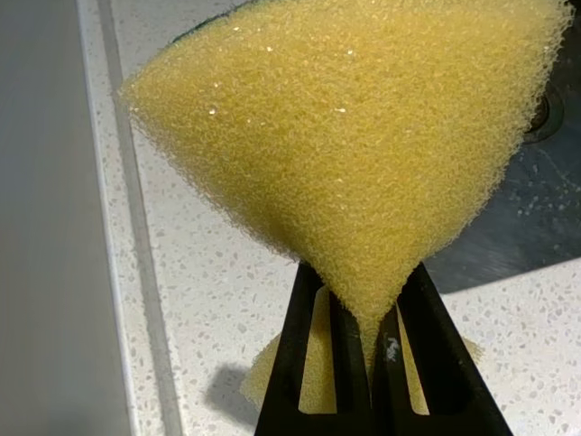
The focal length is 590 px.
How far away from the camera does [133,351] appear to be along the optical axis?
12.08 inches

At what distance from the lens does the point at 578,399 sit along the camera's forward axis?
1.041ft

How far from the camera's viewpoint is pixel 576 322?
0.341 m

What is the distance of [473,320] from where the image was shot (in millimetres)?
349

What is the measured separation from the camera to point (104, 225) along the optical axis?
0.340 metres

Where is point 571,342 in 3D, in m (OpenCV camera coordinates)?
(0.166, 0.073, 0.334)

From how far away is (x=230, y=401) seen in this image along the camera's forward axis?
1.108ft

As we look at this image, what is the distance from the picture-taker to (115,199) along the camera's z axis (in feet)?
1.152

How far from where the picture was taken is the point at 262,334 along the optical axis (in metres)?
0.362

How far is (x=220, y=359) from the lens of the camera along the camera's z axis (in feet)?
1.155
